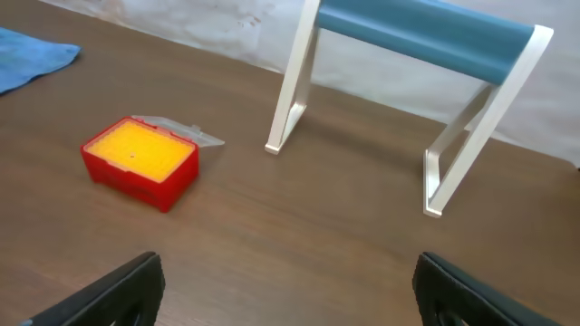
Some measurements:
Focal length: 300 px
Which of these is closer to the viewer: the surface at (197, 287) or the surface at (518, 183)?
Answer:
The surface at (197, 287).
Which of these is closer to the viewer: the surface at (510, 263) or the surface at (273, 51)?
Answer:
The surface at (510, 263).
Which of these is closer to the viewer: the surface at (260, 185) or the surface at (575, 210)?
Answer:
The surface at (260, 185).
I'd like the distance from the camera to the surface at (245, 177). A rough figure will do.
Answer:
Roughly 467 mm.
